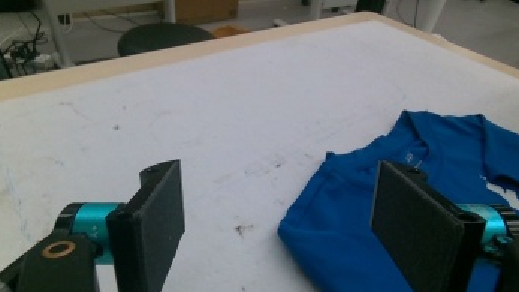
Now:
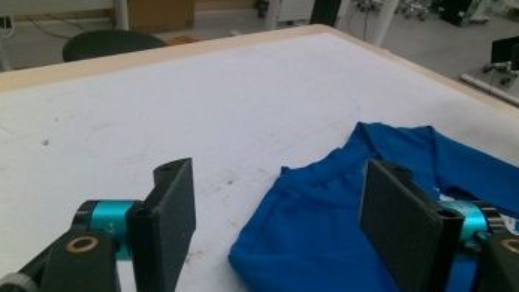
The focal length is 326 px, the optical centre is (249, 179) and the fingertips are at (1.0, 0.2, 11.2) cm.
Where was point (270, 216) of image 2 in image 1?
[316, 196]
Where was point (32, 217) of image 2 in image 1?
[109, 190]
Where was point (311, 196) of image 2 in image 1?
[355, 180]
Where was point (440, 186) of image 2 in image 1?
[487, 174]
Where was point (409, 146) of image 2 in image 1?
[456, 134]
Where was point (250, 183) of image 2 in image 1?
[297, 166]
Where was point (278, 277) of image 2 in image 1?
[323, 250]
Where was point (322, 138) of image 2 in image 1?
[367, 126]
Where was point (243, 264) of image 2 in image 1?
[290, 237]
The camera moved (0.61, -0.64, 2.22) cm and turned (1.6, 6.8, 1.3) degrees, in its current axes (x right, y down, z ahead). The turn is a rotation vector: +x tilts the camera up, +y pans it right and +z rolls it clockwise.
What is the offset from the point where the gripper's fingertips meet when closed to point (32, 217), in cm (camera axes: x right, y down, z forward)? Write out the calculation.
In image 1: (109, 190)
Lens distortion: small
Corrected for the turn = (109, 190) rotated by (-1.6, -6.8, -1.3) degrees = (61, 204)
Shift in x = 61 - 32 = 29 px
Pixels from centre = 61 - 249 = -188 px
Depth = (focal length * move right - pixels from centre * move ahead) / shift = (326 * 0.61 - (-188) * 2.22) / 29 = (198.86 - (-417.36)) / 29 = 616.22 / 29 = 21.2 cm
Right of the camera ~ -14.3 cm
Down from the camera ~ 2.5 cm
Offset = (right, down, depth) - fingertips = (-14.3, 2.5, 21.2) - (1.0, 0.2, 11.2) = (-15.3, 2.3, 10.0) cm
Is that point where the fingertips would close? no
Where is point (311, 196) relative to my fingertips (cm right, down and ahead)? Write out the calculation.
In image 1: (355, 180)
Lens distortion: small
Corrected for the turn = (355, 180) rotated by (-1.6, -6.8, -1.3) degrees = (314, 187)
Shift in y = 187 - 196 = -9 px, too small to triangulate
Depth by eye ~ 24.9 cm
Right of the camera = (x - centre x) * depth / focal length = (311 - 249) * 24.9 / 326 = 4.7 cm
Down from the camera = (y - centre y) * depth / focal length = (196 - 179) * 24.9 / 326 = 1.3 cm
Offset = (right, down, depth) - fingertips = (4.7, 1.3, 24.9) - (1.0, 0.2, 11.2) = (3.7, 1.1, 13.7) cm
Is that point where the fingertips would close? no
